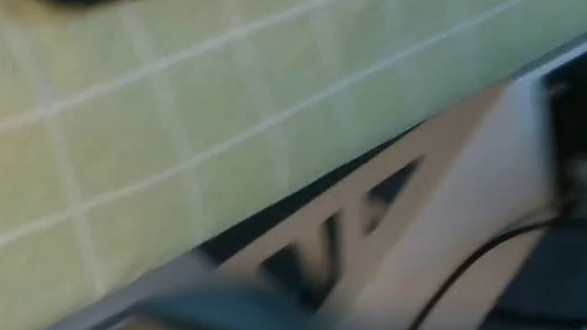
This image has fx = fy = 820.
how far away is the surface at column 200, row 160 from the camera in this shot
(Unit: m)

0.302

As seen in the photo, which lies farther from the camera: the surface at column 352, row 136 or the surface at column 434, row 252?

surface at column 434, row 252

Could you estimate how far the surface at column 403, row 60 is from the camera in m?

0.369

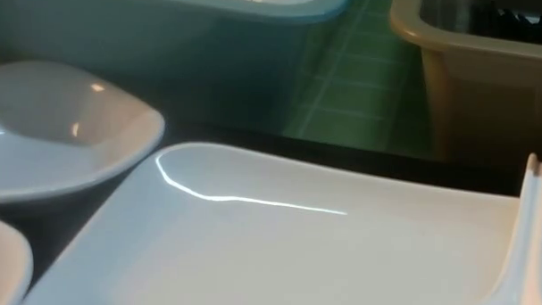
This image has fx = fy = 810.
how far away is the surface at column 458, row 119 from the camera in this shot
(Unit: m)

0.377

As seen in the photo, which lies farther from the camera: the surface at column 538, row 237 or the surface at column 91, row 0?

surface at column 91, row 0

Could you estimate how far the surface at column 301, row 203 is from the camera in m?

0.379

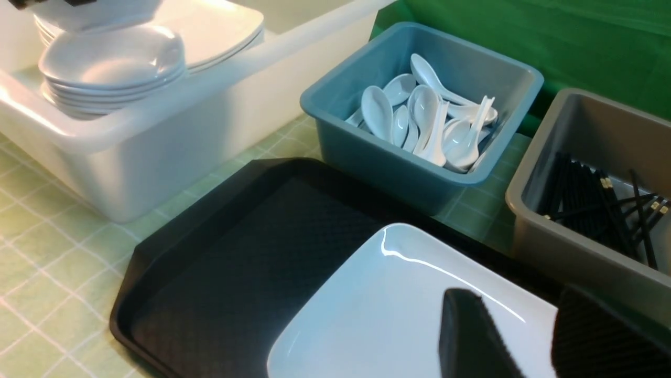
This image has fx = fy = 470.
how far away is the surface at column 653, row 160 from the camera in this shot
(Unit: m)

0.572

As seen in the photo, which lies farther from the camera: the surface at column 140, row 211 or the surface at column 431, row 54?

surface at column 431, row 54

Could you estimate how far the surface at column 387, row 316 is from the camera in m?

0.444

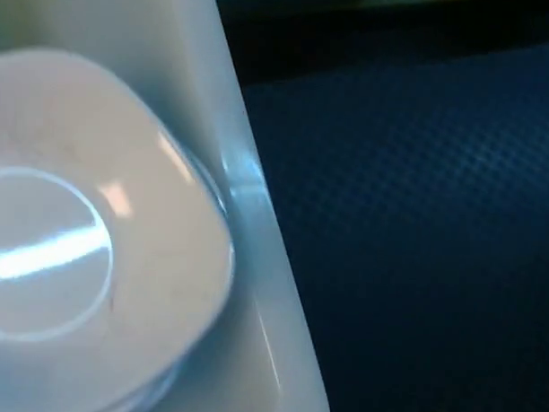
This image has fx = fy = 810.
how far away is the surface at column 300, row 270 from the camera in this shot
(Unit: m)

0.457

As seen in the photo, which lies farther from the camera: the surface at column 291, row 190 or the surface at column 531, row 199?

surface at column 531, row 199

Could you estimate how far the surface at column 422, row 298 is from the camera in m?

0.490

